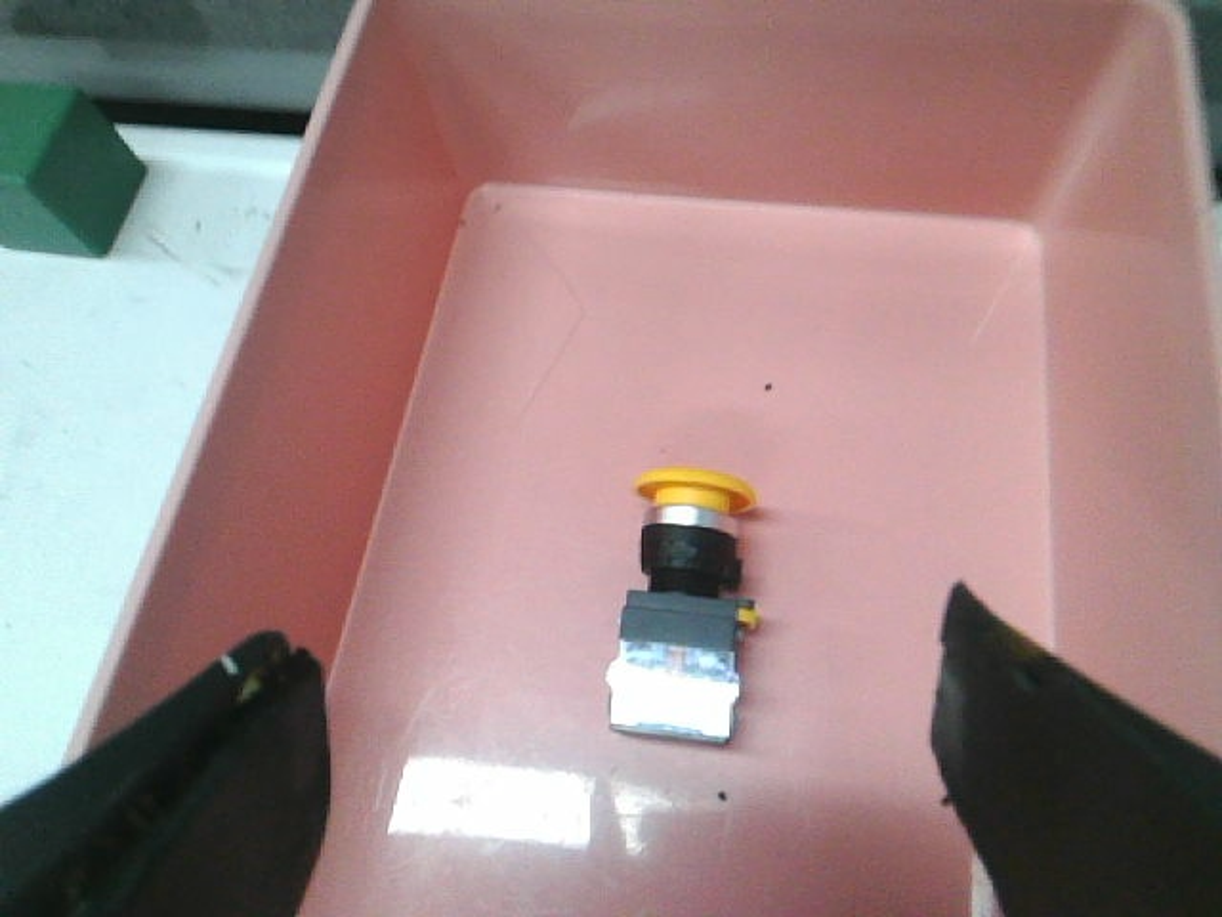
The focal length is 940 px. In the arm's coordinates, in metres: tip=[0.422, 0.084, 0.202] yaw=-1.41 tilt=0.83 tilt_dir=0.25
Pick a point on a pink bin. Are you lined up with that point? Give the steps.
Pink bin: pixel (863, 256)
Going straight down, the gripper lands at: (689, 823)
Gap right in the image: about 0.075 m
Gap up in the image: about 0.193 m
Image right, in the arm's axes = (cos(yaw), sin(yaw)) = (cos(-1.41), sin(-1.41)) = (0.160, -0.987)
Image up, in the arm's axes = (-sin(yaw), cos(yaw)) = (0.987, 0.160)
Move = gap right * image right + gap up * image up = 0.075 * (0.160, -0.987) + 0.193 * (0.987, 0.160) = (0.202, -0.043) m
Target = tip + move = (0.422, 0.084) + (0.202, -0.043) = (0.624, 0.041) m
Length of the move = sqrt(0.202^2 + (-0.043)^2) = 0.207 m
Lined up (within 0.02 m)? 0.207 >= 0.02, so no
